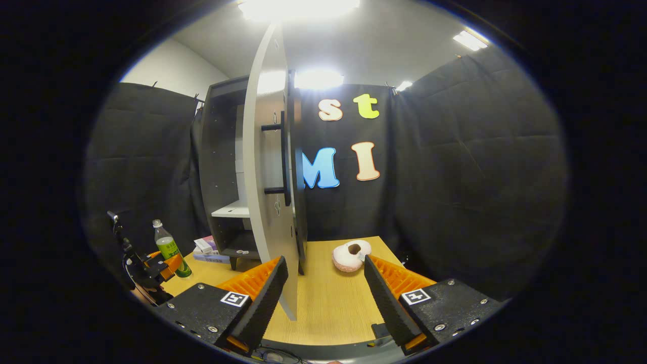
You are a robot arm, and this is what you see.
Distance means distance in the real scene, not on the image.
Estimate the distance that separates the spot at (373,192) and the spot at (391,104). Answer in a sentence.
Answer:
distance from the spot at (373,192) to the spot at (391,104) is roughly 81.9 cm
Estimate the distance that separates the spot at (274,222) and the spot at (303,103). Answer in a sentence.
Answer:
distance from the spot at (274,222) to the spot at (303,103) is roughly 113.5 cm
Estimate the distance that separates the spot at (441,152) and the spot at (398,183). Answer in a sentence.
Answer:
distance from the spot at (441,152) to the spot at (398,183) is roughly 41.7 cm
How far away from the viewer does the spot at (303,103) sit? Answer in a sentence.
Answer:
The photo places the spot at (303,103) at a depth of 107.4 cm.
I need to know which of the spot at (391,104) and the spot at (274,222) is farther from the camera. Answer in a sentence.
Answer:
Between the spot at (391,104) and the spot at (274,222), the object deeper in the scene is the spot at (391,104).
